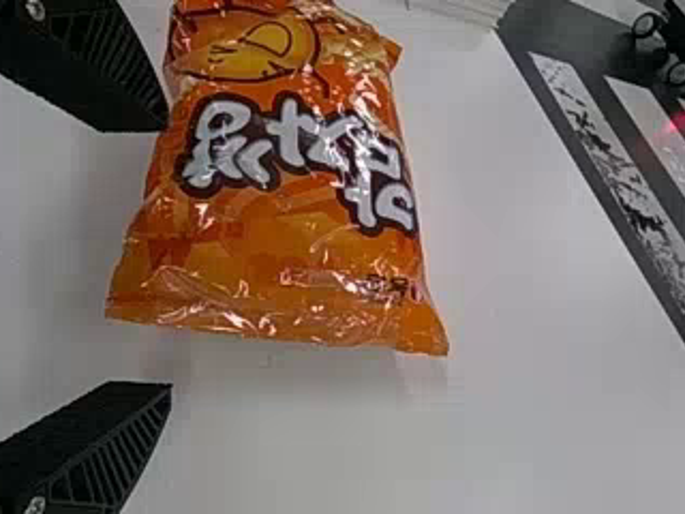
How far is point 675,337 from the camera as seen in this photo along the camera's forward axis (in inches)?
16.31

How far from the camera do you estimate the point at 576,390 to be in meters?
0.327

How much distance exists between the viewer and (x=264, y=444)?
221mm

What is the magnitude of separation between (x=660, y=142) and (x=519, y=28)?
1.121 m

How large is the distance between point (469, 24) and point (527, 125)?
0.522 feet

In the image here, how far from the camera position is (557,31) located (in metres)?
2.970

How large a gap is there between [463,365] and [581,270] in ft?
0.585

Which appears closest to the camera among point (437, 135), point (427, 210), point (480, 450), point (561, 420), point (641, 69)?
point (480, 450)

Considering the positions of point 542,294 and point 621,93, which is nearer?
point 542,294

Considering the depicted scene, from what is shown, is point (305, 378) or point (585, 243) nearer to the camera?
point (305, 378)

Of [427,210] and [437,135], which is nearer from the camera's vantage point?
[427,210]

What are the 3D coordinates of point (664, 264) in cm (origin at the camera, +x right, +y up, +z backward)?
(145.5, -3.4, -208.2)

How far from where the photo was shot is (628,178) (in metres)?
2.355

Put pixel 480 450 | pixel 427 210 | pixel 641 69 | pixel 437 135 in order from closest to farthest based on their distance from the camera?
1. pixel 480 450
2. pixel 427 210
3. pixel 437 135
4. pixel 641 69

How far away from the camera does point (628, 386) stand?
1.158 feet

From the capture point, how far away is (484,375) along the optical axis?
0.296m

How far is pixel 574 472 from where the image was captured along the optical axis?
290mm

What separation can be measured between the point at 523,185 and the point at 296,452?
0.321 m

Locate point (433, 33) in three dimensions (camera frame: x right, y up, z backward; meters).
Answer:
(0.098, 0.241, -0.498)

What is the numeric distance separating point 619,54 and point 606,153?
57.38 inches

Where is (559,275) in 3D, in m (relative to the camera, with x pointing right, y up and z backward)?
(0.180, -0.015, -0.384)

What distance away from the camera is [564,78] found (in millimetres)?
2626

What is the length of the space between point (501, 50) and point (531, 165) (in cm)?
19.0
